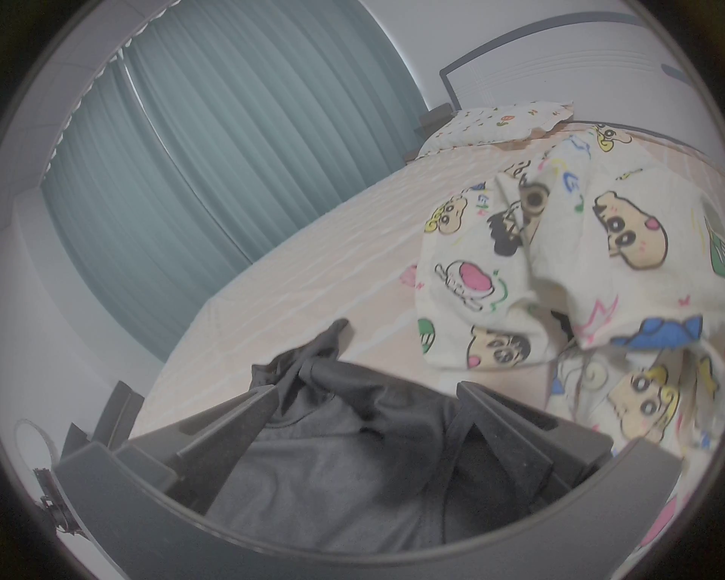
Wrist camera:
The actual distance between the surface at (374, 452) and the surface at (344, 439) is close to 1 inch.
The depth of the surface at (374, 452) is 4 inches.
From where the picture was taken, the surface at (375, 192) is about 29 inches away.
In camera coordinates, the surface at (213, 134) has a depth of 32 inches.
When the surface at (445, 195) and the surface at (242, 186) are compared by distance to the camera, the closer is the surface at (445, 195).
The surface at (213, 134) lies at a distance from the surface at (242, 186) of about 16 inches.
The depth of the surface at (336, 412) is 5 inches.
